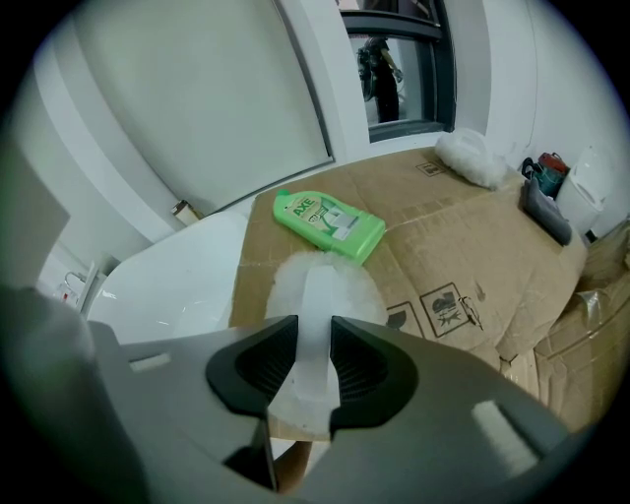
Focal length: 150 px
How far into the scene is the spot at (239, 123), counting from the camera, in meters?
About 0.454 meters.
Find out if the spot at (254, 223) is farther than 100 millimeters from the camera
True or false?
True.
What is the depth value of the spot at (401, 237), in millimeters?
About 204 millimeters.
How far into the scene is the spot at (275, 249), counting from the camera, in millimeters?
About 258 millimeters.
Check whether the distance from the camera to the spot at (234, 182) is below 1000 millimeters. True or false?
True.
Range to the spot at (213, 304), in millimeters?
About 509 millimeters.
